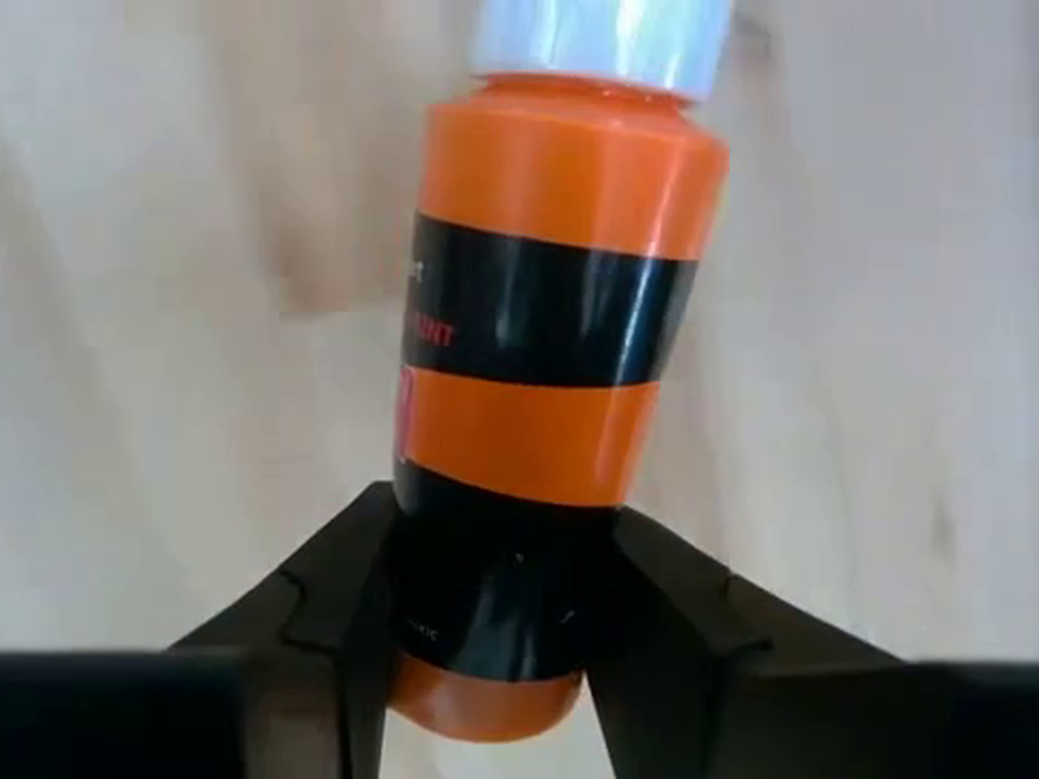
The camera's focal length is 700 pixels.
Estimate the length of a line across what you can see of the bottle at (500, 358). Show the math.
True span ≈ 2.9 cm
Edges: (403, 347), (657, 377)
Span in pixels = √((657 − 403)² + (377 − 347)²) = 256 px
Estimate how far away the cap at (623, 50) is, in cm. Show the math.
True span ≈ 2.4 cm
Edges: (475, 50), (719, 50)
Span in pixels = 719 − 475 = 244 px
Depth = focal length × true span ÷ span in pixels = 700 × 2.4 ÷ 244 = 6.9 cm
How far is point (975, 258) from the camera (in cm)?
14.6
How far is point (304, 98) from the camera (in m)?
0.135
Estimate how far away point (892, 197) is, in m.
0.142
